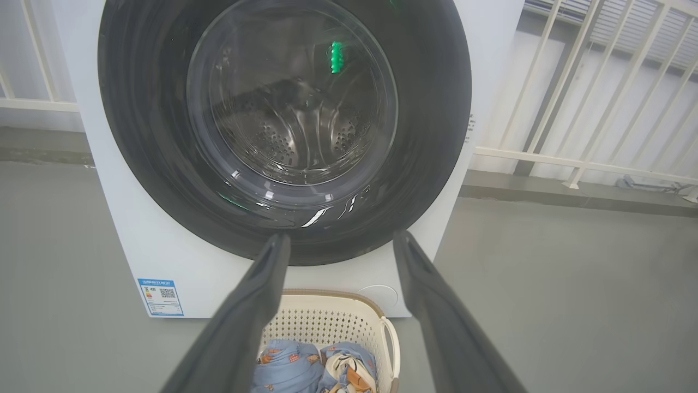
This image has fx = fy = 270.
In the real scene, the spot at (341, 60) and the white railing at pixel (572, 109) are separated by one hundred sixty centimetres, point to point.
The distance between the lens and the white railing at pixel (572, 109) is one hundred thirty-eight centimetres.
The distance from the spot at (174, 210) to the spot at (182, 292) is twenty-one centimetres.
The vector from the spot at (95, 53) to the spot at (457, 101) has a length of forty-seven centimetres.
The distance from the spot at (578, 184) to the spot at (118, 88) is two hundred twelve centimetres.
